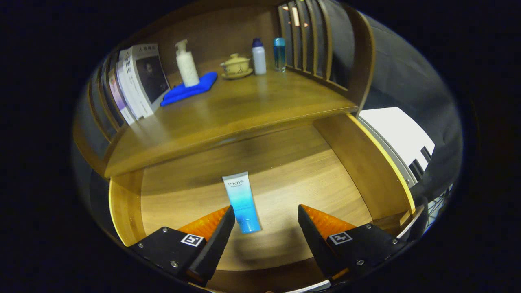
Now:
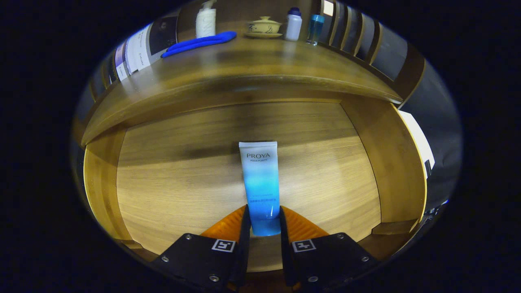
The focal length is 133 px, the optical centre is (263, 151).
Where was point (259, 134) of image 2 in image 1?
[245, 165]
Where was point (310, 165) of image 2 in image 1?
[287, 181]
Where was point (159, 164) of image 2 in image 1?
[177, 192]
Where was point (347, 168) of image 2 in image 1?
[321, 179]
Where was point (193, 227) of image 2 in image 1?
hidden
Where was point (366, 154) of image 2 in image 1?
[341, 162]
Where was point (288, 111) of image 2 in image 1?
[267, 142]
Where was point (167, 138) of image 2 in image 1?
[180, 172]
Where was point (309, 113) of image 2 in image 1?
[284, 140]
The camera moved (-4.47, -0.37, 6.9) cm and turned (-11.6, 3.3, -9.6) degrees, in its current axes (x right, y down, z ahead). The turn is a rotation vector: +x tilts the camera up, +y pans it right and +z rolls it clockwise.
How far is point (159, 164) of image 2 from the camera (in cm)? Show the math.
Match in image 1: (177, 192)
Lens distortion: too large to triangulate
Depth by eye ≈ 16.7 cm
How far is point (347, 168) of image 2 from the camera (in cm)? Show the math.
Match in image 1: (321, 179)
Lens distortion: too large to triangulate
Depth by eye ≈ 18.4 cm
